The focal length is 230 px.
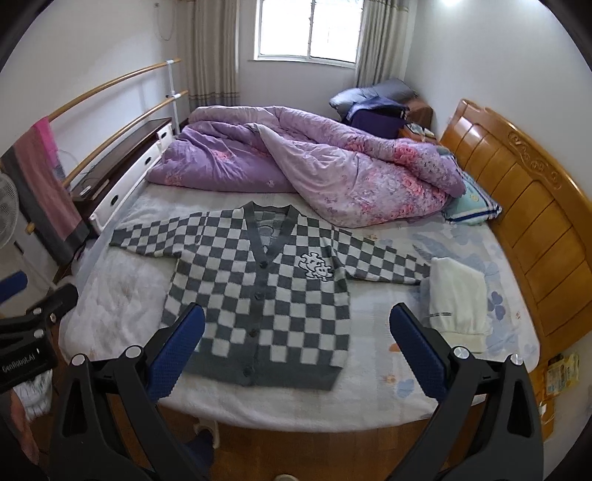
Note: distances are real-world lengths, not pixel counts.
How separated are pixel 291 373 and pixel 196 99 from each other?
3492 mm

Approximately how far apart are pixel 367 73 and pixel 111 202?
3.184 meters

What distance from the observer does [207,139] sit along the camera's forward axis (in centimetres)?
113.4

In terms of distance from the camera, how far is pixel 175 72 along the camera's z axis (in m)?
2.127

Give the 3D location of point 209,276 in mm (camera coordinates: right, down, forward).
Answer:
(-278, 113, 694)

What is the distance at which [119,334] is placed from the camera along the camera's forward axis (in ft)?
1.701

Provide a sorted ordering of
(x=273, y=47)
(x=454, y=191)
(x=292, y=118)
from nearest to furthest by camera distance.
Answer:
(x=454, y=191), (x=292, y=118), (x=273, y=47)

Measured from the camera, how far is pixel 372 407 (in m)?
0.471

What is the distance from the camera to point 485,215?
3.091 feet

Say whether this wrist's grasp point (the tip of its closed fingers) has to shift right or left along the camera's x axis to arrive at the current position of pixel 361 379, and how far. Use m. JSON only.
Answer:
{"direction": "right", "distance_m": 0.178}

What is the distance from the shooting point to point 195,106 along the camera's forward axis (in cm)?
271.0

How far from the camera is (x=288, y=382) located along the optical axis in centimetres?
50.6

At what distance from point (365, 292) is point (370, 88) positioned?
101.45 inches

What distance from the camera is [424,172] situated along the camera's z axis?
0.875 m

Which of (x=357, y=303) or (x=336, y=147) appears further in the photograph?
(x=336, y=147)

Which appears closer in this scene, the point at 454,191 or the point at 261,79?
the point at 454,191

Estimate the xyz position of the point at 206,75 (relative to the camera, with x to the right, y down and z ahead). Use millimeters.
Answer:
(-1231, -2283, 2351)

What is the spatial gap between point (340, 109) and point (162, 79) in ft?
7.437

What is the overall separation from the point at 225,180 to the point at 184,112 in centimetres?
273.9

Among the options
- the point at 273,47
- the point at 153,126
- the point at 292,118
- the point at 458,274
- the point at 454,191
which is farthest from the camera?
the point at 273,47

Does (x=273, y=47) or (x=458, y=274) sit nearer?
(x=458, y=274)

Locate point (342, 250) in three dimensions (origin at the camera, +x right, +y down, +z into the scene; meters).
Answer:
(0.169, 0.034, 0.821)

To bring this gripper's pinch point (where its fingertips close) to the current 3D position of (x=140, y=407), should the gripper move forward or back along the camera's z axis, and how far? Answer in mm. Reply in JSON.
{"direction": "back", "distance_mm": 83}

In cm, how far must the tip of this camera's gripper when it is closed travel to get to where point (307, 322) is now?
53.1

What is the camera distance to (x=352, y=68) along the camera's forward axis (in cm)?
232.2

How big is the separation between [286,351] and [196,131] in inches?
50.86

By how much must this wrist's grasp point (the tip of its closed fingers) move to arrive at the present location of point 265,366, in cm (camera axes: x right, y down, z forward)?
(-8.0, 28.9, 39.9)
